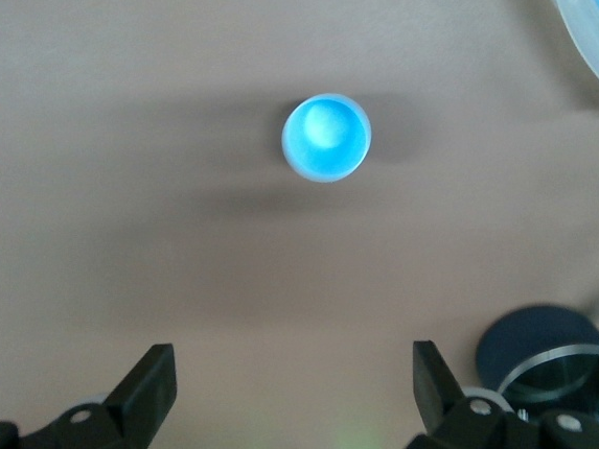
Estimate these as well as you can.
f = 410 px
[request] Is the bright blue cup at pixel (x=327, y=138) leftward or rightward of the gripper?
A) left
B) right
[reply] B
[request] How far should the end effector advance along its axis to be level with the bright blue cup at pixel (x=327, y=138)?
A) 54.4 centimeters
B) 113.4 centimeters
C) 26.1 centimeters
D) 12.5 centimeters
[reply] C
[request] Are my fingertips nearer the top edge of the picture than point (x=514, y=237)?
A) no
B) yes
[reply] A
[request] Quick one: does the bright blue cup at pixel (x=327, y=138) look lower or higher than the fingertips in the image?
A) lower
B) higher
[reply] B
